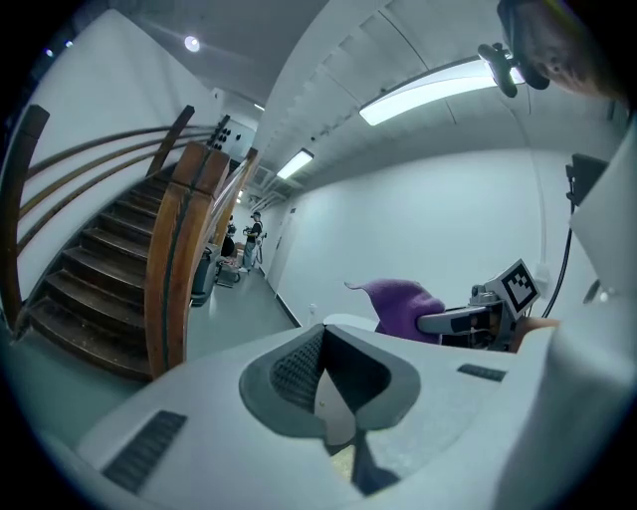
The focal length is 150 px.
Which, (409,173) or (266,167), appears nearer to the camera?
(409,173)

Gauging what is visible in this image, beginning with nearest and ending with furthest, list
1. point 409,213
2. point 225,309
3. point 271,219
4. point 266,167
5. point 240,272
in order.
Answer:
point 409,213
point 225,309
point 266,167
point 240,272
point 271,219

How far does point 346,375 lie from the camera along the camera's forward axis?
77 millimetres

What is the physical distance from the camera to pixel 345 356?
7.9 centimetres

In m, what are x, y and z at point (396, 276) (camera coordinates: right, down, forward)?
(0.581, 0.189, 1.066)

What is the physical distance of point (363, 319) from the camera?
38.92 inches

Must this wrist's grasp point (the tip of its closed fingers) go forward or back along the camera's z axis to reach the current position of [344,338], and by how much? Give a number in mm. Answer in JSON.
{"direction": "back", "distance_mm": 27}

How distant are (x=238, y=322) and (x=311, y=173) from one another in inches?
119.12

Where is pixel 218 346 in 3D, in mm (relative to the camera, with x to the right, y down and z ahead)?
(-927, 862, 1080)

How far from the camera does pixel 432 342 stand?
6.65 inches

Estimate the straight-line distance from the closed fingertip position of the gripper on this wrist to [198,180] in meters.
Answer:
0.565

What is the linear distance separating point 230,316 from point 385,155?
2.679 metres

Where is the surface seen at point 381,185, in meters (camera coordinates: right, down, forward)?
(0.642, -0.692, 1.437)

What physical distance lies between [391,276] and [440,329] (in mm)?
1022

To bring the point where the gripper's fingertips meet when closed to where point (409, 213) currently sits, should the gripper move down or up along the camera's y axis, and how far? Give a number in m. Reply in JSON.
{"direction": "up", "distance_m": 0.366}

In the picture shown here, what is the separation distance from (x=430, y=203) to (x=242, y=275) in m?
3.688

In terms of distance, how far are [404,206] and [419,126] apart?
3.077 ft

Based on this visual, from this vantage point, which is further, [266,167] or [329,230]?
[266,167]

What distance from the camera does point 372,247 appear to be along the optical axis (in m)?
1.336

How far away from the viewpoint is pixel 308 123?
1603 millimetres

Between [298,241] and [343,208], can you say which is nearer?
[343,208]

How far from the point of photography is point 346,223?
1.735 m

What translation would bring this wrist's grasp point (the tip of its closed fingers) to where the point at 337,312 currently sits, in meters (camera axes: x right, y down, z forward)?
(0.170, 0.561, 1.344)

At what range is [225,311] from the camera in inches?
66.15

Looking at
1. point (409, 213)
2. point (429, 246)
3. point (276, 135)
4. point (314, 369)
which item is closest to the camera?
point (314, 369)

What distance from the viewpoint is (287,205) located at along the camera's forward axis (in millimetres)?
3961

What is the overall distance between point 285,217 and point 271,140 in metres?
1.930
